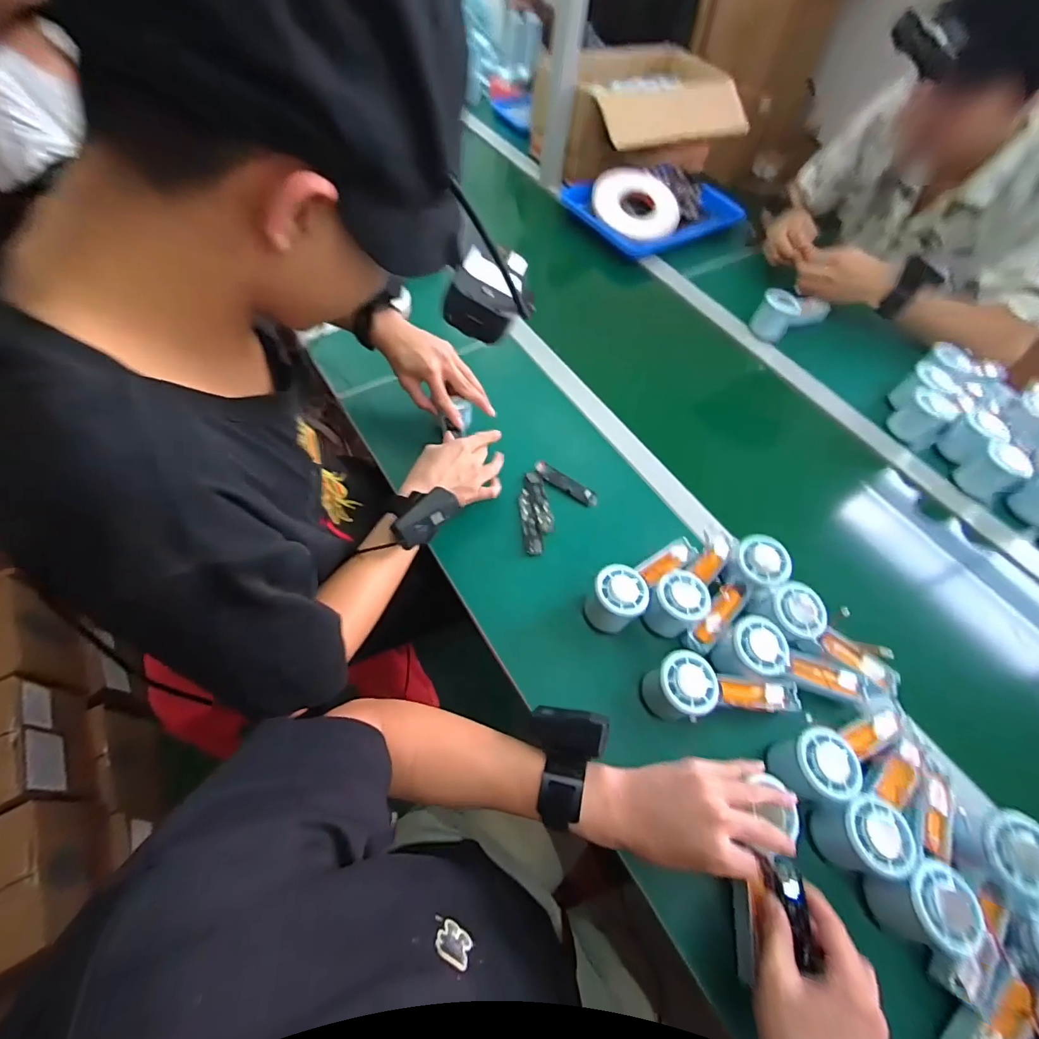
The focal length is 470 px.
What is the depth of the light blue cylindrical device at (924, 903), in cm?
39.2
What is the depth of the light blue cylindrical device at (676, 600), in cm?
51.9
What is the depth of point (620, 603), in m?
0.490
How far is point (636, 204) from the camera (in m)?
0.916
